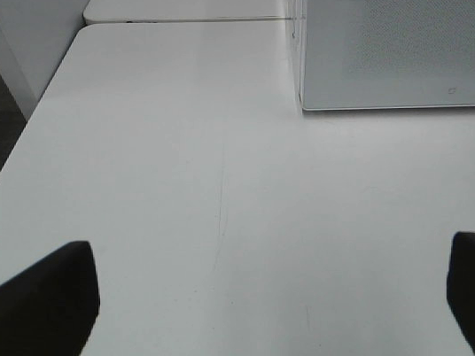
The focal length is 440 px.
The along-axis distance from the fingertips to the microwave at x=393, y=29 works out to fourteen inches.
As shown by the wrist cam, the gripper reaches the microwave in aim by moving up.
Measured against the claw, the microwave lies right.
